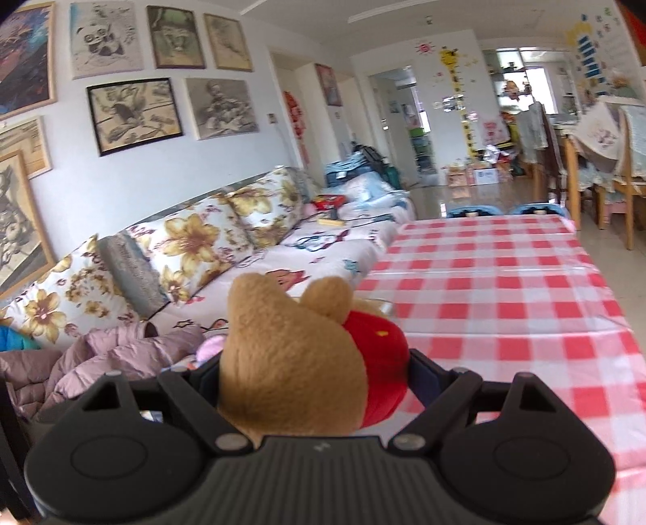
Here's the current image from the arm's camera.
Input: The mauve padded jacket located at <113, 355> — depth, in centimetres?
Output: Close to 56.8 cm.
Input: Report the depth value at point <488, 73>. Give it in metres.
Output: Approximately 2.922 m.
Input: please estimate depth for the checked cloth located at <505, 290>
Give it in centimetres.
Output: 51.3 cm from the camera.
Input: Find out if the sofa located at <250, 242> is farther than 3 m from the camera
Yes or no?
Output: no
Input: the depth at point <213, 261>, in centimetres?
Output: About 121.4 cm.
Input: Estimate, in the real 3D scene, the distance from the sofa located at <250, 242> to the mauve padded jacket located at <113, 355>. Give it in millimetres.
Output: My estimate is 1021 mm.
